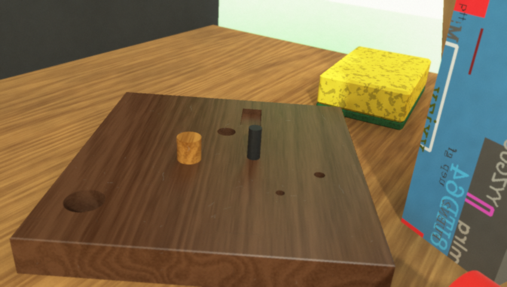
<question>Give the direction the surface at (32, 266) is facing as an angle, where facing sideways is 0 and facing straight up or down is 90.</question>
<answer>0 deg</answer>
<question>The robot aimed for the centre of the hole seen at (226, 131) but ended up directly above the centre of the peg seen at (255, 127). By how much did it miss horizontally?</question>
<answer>1.4 inches</answer>
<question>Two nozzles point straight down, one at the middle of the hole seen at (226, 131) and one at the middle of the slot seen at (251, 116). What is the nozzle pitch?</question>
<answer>1.2 inches</answer>
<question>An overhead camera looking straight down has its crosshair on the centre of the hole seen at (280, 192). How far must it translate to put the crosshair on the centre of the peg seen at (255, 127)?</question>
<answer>1.5 inches</answer>
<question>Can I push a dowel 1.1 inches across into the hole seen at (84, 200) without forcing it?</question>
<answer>nope</answer>
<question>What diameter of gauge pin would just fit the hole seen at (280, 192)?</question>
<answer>0.2 inches</answer>
